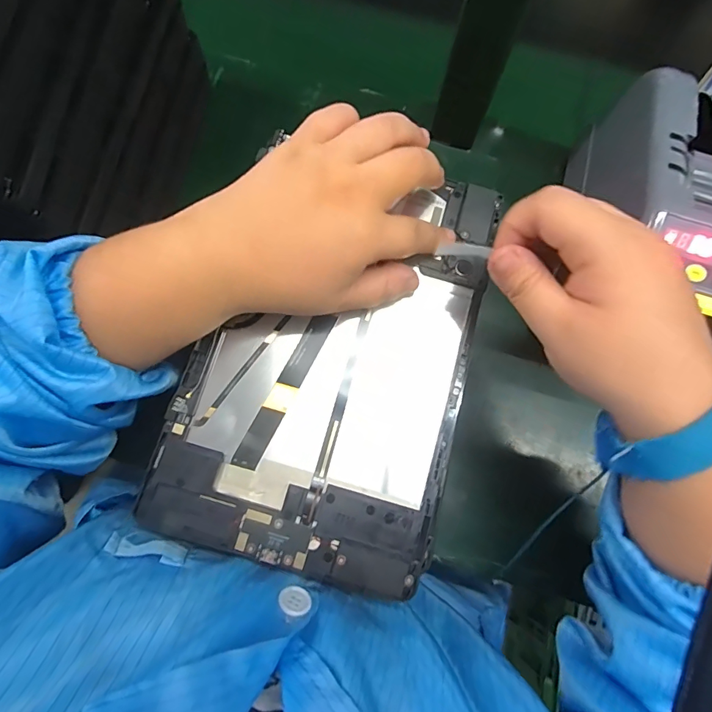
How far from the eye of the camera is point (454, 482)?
12.62 inches

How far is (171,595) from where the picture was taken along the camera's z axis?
0.204m

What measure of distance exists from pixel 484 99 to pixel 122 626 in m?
0.413

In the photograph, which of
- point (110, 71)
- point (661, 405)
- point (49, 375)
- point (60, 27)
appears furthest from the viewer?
point (110, 71)

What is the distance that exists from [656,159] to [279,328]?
0.237 m

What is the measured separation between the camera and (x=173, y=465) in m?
0.224

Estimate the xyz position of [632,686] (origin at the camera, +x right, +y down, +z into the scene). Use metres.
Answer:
(0.130, 0.155, 0.201)

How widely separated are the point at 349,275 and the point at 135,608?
7.14 inches

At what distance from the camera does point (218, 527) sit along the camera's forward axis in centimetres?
21.8

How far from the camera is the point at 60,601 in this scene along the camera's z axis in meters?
0.183

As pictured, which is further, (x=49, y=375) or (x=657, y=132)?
(x=657, y=132)

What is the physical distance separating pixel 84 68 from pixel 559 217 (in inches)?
11.29

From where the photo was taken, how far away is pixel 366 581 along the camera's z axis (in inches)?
8.37

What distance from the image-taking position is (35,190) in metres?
0.228

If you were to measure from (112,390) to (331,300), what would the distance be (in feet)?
0.373

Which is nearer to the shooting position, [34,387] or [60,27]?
[34,387]

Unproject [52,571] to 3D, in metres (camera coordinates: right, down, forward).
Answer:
(-0.137, 0.097, 0.193)

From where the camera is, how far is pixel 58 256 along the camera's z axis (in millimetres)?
201

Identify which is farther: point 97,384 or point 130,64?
point 130,64

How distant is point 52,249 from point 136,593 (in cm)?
16.3

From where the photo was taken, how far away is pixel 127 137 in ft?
0.988

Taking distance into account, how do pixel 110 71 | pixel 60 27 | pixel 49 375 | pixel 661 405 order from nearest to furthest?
pixel 661 405 < pixel 49 375 < pixel 60 27 < pixel 110 71

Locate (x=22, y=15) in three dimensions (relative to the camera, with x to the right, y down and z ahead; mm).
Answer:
(-166, -170, 213)
